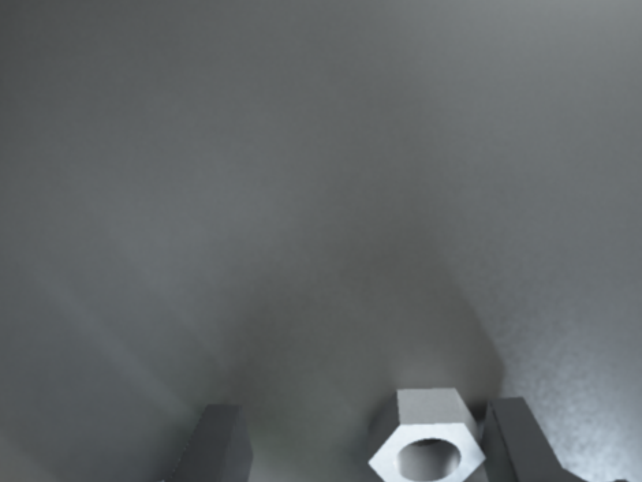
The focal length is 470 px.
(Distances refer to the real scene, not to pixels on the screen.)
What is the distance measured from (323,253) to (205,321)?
0.034 metres

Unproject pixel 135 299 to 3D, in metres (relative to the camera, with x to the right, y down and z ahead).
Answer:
(-0.046, 0.014, 0.110)

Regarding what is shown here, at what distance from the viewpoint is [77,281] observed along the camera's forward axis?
110 millimetres

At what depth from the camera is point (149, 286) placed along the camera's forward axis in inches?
4.25

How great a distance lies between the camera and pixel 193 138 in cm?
9.5

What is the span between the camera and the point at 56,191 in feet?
0.332

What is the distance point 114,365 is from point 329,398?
60 mm

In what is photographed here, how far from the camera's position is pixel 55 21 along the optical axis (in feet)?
0.285

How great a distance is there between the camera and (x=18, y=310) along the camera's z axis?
0.377 ft

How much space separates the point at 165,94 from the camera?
9.2cm

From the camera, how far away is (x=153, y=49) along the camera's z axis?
8.8 cm

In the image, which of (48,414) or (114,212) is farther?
(48,414)

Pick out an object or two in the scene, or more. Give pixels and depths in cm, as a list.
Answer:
- nut [425,460]: 11.4 cm

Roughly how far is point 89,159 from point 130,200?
1.4 cm

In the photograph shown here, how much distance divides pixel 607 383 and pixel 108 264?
0.134 metres

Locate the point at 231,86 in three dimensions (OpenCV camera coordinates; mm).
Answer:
(-18, -31, 90)
